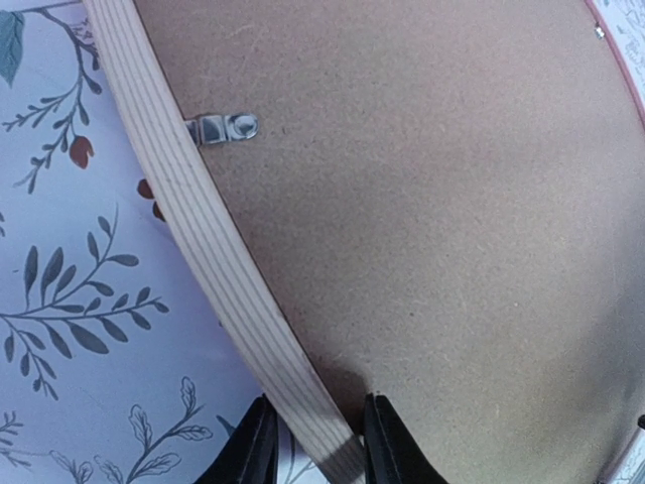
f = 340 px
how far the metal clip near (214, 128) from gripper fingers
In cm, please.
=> 8.9 cm
